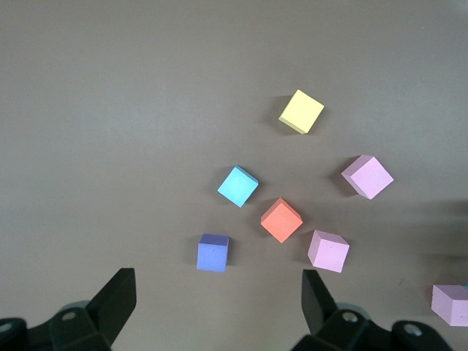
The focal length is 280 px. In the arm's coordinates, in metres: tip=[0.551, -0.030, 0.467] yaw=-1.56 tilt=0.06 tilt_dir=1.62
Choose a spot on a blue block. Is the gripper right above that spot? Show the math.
Blue block: pixel (239, 184)
Going straight down, the gripper lands at: (243, 190)
Gap right in the picture ≈ -0.008 m
Gap up in the picture ≈ 0.013 m
Picture right, in the arm's axes = (cos(yaw), sin(yaw)) = (cos(-1.56), sin(-1.56)) = (0.011, -1.000)
Picture up, in the arm's axes = (-sin(yaw), cos(yaw)) = (1.000, 0.011)
Move = gap right × picture right + gap up × picture up = -0.008 × (0.011, -1.000) + 0.013 × (1.000, 0.011) = (0.013, 0.008) m
Target = tip + move = (0.551, -0.030) + (0.013, 0.008) = (0.564, -0.022) m
Length of the move = √(0.013² + 0.008²) = 0.015 m
Lined up (within 0.02 m)? 0.015 < 0.02, so yes
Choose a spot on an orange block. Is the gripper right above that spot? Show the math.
Orange block: pixel (280, 219)
Going straight down, the gripper lands at: (243, 190)
Gap right in the picture ≈ 0.074 m
Gap up in the picture ≈ -0.061 m
Picture right, in the arm's axes = (cos(yaw), sin(yaw)) = (cos(-1.56), sin(-1.56)) = (0.011, -1.000)
Picture up, in the arm's axes = (-sin(yaw), cos(yaw)) = (1.000, 0.011)
Move = gap right × picture right + gap up × picture up = 0.074 × (0.011, -1.000) + (-0.061) × (1.000, 0.011) = (-0.060, -0.075) m
Target = tip + move = (0.551, -0.030) + (-0.060, -0.075) = (0.491, -0.105) m
Length of the move = √((-0.060)² + (-0.075)²) = 0.096 m
Lined up (within 0.02 m)? 0.096 ≥ 0.02, so no
